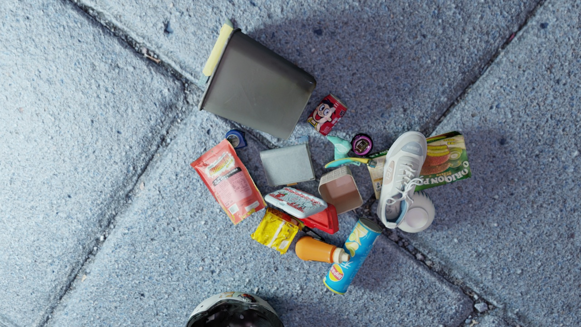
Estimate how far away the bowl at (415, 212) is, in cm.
108.6
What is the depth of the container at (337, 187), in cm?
106.2
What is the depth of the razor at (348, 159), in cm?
103.9
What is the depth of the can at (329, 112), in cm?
103.8
